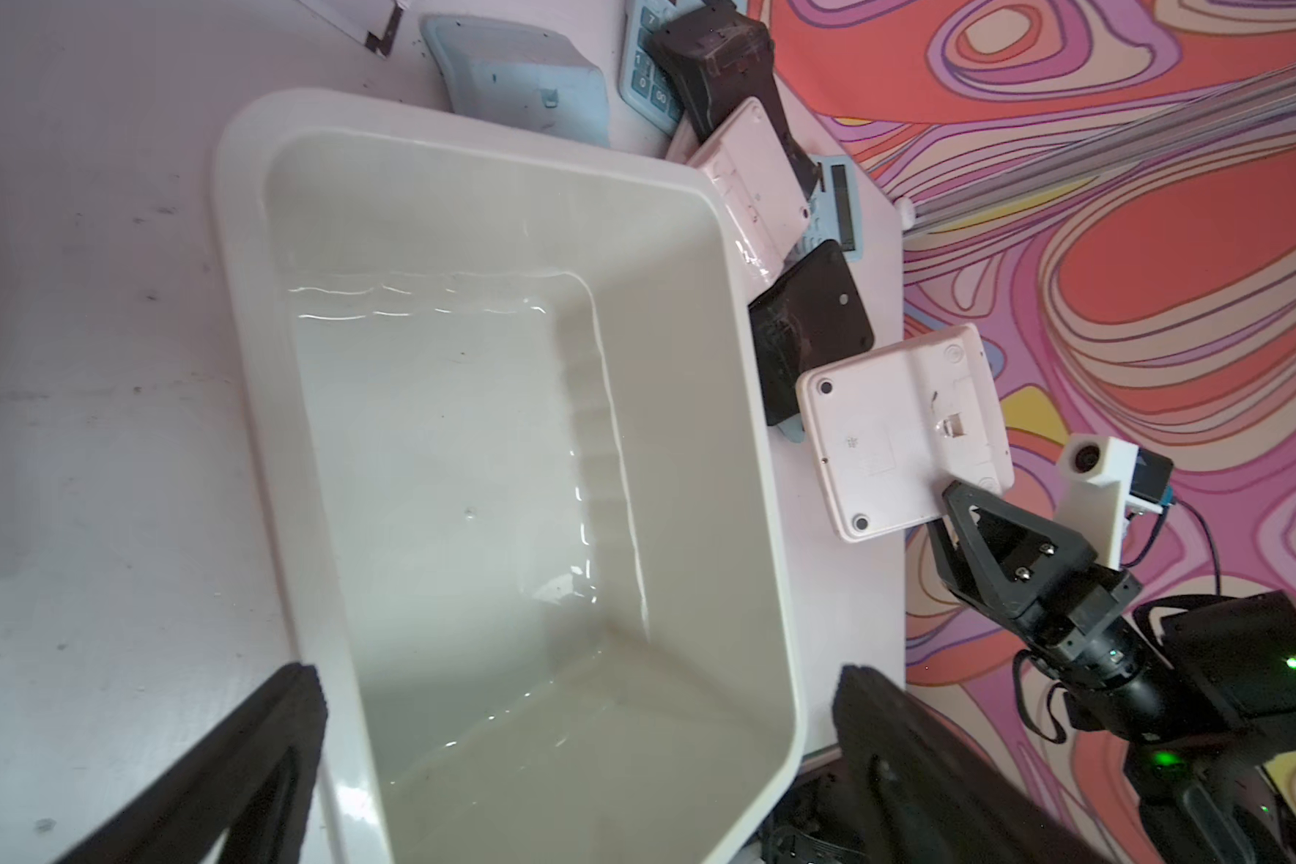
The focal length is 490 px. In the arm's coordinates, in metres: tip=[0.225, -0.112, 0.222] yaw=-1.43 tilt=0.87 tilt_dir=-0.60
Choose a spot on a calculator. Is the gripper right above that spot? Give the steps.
Calculator: at (648, 83)
Where the gripper would land: (354, 565)
Error right in the image ~ 0.198 m
Error up in the image ~ 0.351 m
Image right, in the arm's axes = (cos(yaw), sin(yaw)) = (cos(-1.43), sin(-1.43)) = (0.140, -0.990)
Image up, in the arm's axes = (-sin(yaw), cos(yaw)) = (0.990, 0.140)
Move = error right * image right + error up * image up = 0.198 * (0.140, -0.990) + 0.351 * (0.990, 0.140) = (0.375, -0.147) m
Target = tip + move = (0.225, -0.112) + (0.375, -0.147) = (0.600, -0.259) m
Length of the move = sqrt(0.375**2 + (-0.147)**2) = 0.403 m
Lined up (within 0.02 m)? 0.403 >= 0.02, so no
